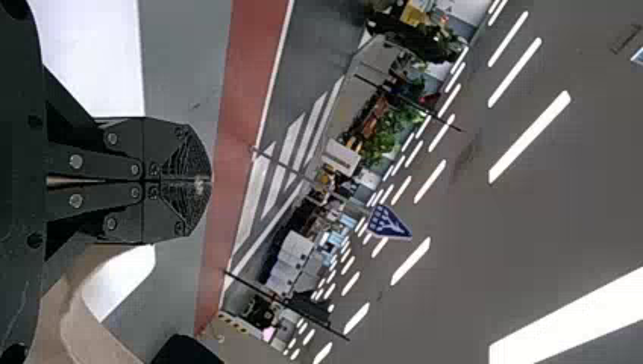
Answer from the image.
Q: Estimate, in the real 3D scene, the distance from the point at column 220, row 31 to the point at column 498, row 284.
[a] 7 feet
[b] 10 feet
A: [b]
Q: Estimate, in the real 3D scene, the distance from the point at column 216, row 109 to the point at column 563, row 185.
[a] 20 feet
[b] 41 feet
[c] 9 feet
A: [c]
Q: Estimate, in the real 3D scene, the distance from the point at column 469, row 147 to the point at column 228, row 149.
[a] 9 feet
[b] 14 feet
A: [b]
Q: which is deeper the point at column 466, row 263 or the point at column 220, row 31
[a] the point at column 466, row 263
[b] the point at column 220, row 31
A: [a]
Q: How much depth separates the point at column 563, row 185 from the point at column 228, row 149?
[a] 6 feet
[b] 2 feet
[c] 3 feet
[d] 12 feet
A: [b]
Q: Need to know if the point at column 469, row 147 is further from the camera than the point at column 498, row 284.
[a] Yes
[b] No
A: [a]
Q: Under 10 feet from the camera, the point at column 216, row 109?
[a] No
[b] Yes
A: [b]
